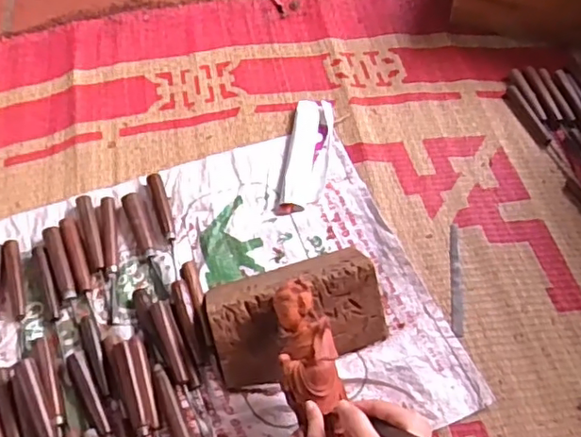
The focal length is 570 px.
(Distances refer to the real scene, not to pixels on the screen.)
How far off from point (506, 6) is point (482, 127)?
21.3 centimetres

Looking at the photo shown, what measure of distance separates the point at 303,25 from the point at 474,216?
469mm

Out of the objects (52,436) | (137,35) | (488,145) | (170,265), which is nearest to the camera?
(52,436)

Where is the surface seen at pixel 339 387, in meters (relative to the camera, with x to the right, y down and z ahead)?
(0.052, 0.177, 0.605)

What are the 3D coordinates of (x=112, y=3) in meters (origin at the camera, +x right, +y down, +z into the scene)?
(-0.326, -0.397, 1.046)

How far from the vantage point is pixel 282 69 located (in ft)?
3.145

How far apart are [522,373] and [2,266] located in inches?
26.72

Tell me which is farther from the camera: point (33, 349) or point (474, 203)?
point (474, 203)

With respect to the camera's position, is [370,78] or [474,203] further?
[370,78]

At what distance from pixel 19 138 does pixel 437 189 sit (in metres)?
0.646

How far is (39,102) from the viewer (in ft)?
3.058

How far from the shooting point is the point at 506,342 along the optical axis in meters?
0.715

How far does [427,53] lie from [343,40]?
0.497 feet

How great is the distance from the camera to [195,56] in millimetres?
972

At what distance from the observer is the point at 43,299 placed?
2.461 ft

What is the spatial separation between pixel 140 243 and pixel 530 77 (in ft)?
2.212

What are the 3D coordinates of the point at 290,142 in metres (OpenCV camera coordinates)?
(0.001, -0.117, 0.868)

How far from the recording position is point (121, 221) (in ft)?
2.635

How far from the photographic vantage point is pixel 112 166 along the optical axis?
0.861m

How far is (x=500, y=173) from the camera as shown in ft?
2.764

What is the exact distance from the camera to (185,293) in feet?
2.396

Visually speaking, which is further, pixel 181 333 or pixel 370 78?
pixel 370 78

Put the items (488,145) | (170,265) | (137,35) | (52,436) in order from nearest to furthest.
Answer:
1. (52,436)
2. (170,265)
3. (488,145)
4. (137,35)
